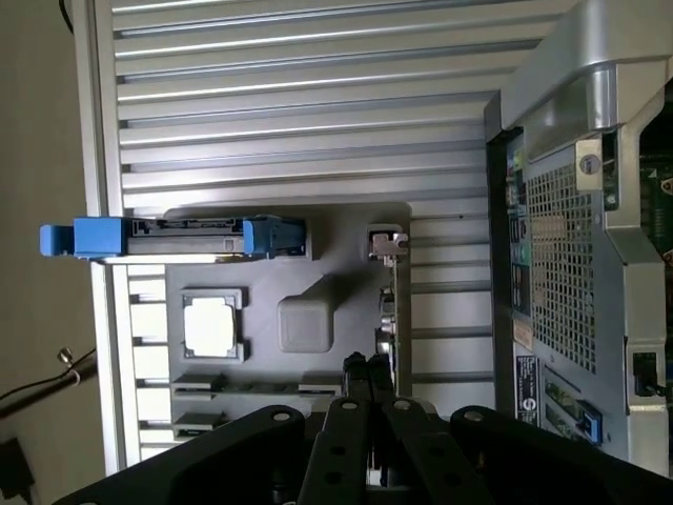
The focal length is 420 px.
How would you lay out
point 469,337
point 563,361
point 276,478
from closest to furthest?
1. point 276,478
2. point 563,361
3. point 469,337

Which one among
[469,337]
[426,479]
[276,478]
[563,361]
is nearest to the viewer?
[426,479]

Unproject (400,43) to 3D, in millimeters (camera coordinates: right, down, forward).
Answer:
(54, -180, 347)

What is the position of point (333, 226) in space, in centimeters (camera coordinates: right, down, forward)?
(-0.1, -2.6, 35.1)

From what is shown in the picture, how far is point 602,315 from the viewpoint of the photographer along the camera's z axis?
200 mm

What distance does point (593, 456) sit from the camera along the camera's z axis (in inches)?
3.31

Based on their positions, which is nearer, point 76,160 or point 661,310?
point 661,310

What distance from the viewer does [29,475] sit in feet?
4.42

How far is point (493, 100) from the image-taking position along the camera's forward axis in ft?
1.01

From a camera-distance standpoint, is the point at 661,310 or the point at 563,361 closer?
the point at 661,310

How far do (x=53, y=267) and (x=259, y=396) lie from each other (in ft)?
4.23

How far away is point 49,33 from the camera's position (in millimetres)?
1293

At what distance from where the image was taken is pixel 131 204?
1.232 ft

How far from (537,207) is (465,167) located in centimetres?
8.7

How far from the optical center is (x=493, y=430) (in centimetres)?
9.6

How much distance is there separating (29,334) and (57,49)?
914 millimetres

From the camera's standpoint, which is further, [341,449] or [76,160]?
[76,160]

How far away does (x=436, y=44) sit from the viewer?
1.127ft

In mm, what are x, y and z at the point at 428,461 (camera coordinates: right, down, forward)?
(18, 40, 81)

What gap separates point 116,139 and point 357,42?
0.760 ft

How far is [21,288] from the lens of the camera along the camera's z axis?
133.5 cm

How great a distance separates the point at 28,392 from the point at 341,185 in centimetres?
44.1

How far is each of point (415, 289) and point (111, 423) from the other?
30.8cm
